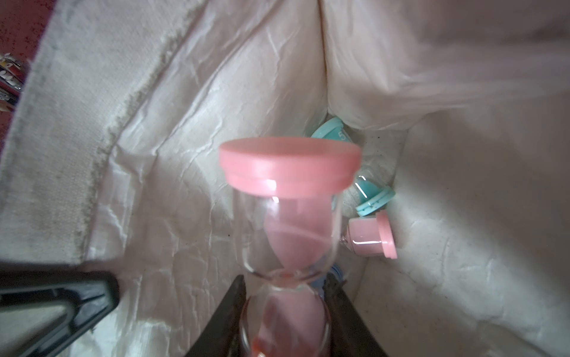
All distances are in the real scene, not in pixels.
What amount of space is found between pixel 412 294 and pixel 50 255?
0.838 feet

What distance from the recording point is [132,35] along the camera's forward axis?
6.1 cm

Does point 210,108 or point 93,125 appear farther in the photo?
point 210,108

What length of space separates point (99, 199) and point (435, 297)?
0.251m

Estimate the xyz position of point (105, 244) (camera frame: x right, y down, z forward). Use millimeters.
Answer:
(-81, 30, 91)

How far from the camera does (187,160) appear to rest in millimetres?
110

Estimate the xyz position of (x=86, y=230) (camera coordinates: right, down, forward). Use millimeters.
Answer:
(-83, 22, 85)

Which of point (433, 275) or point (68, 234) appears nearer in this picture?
point (68, 234)

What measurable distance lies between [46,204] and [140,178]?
3.1 centimetres

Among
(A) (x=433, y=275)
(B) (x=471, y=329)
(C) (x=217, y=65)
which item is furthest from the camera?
(A) (x=433, y=275)

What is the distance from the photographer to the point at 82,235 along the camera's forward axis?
0.278 feet

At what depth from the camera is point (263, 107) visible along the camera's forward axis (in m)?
0.117

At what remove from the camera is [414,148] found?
0.715ft

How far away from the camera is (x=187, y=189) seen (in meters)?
0.121

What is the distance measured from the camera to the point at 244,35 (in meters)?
0.080

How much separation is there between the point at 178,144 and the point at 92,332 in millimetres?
92

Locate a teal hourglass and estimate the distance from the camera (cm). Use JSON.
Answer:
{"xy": [370, 198], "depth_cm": 21.5}

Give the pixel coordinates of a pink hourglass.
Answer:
[289,167]

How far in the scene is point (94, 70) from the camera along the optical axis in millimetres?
63
